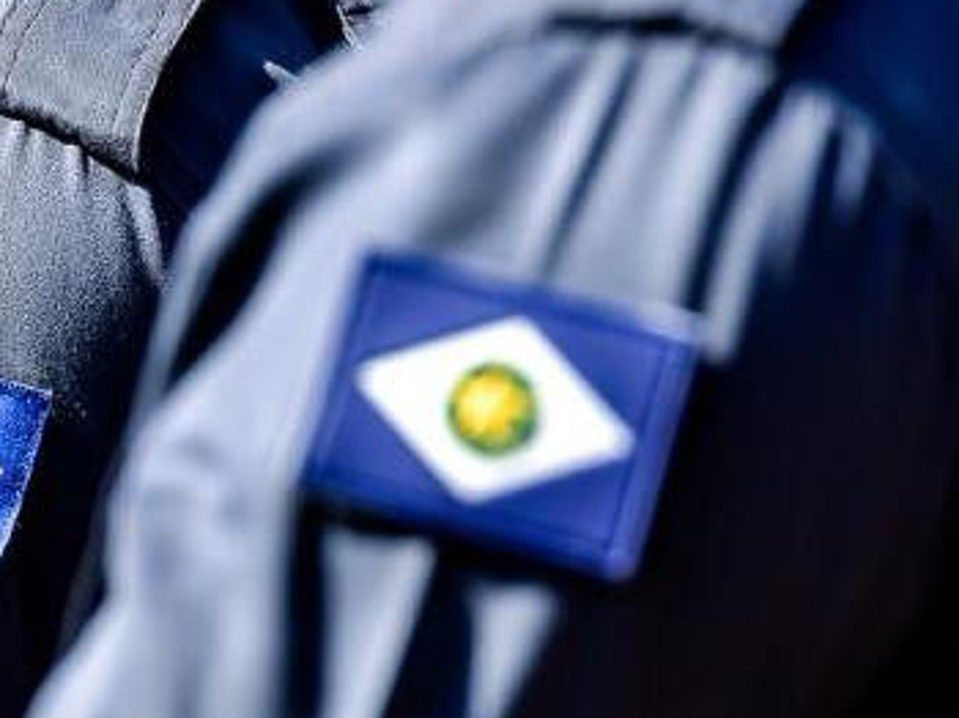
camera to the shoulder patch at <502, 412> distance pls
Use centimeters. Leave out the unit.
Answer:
112.6
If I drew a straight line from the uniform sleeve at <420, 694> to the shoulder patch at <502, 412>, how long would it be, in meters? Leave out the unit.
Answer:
0.069
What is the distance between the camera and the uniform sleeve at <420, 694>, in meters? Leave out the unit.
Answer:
1.107
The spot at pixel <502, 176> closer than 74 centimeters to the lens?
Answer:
No.
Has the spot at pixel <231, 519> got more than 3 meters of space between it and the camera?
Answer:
No.
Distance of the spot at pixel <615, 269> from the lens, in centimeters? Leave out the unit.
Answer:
111.8
